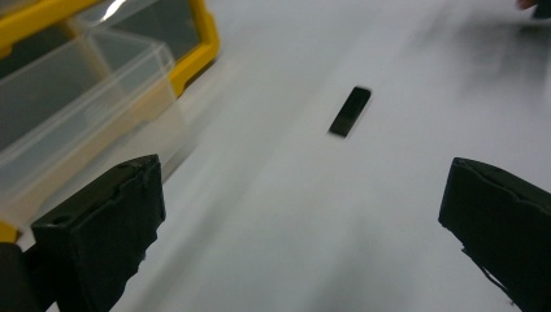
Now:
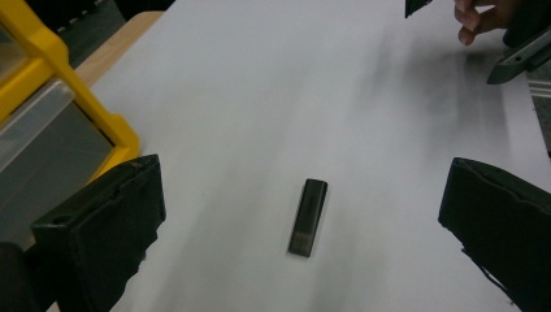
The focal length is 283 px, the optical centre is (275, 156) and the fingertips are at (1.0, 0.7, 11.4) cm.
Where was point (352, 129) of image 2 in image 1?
[399, 64]
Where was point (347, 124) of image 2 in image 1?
[395, 60]
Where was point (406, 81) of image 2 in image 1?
[457, 39]
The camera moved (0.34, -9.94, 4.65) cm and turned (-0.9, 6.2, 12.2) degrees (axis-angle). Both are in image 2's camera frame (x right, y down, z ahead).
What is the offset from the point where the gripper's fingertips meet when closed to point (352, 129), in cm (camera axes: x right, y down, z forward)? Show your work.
Match in image 1: (399, 64)
Lens distortion: small
With the camera's turn undone = (399, 64) rotated by (0.9, -6.2, -12.2) degrees = (343, 42)
Parallax in y = 42 - 129 = -87 px
Pixels from centre = 42 - 156 = -114 px
Depth = (focal length * move down - pixels from centre * move ahead) / parallax = (283 * (-9.94) - (-114) * 4.65) / (-87) = (-2813.02 - (-530.1)) / (-87) = -2282.92 / (-87) = 26.2 cm
Right of the camera = (x - centre x) * depth / focal length = (352 - 275) * 26.2 / 283 = 7.1 cm
Down from the camera = (y - centre y) * depth / focal length = (129 - 156) * 26.2 / 283 = -2.5 cm
Offset = (right, down, depth) - fingertips = (7.1, -2.5, 26.2) - (1.0, 0.7, 11.4) = (6.1, -3.2, 14.8) cm
Between the fingers? no
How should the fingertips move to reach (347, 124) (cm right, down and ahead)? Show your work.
Match in image 1: (395, 60)
Lens distortion: small
With the camera's turn undone = (395, 60) rotated by (0.9, -6.2, -12.2) degrees = (339, 39)
Parallax in y = 39 - 124 = -85 px
Pixels from centre = 39 - 156 = -117 px
Depth = (focal length * move down - pixels from centre * move ahead) / parallax = (283 * (-9.94) - (-117) * 4.65) / (-85) = (-2813.02 - (-544.05)) / (-85) = -2268.97 / (-85) = 26.7 cm
Right of the camera = (x - centre x) * depth / focal length = (347 - 275) * 26.7 / 283 = 6.8 cm
Down from the camera = (y - centre y) * depth / focal length = (124 - 156) * 26.7 / 283 = -3.0 cm
Offset = (right, down, depth) - fingertips = (6.8, -3.0, 26.7) - (1.0, 0.7, 11.4) = (5.8, -3.7, 15.3) cm
Between the fingers? no
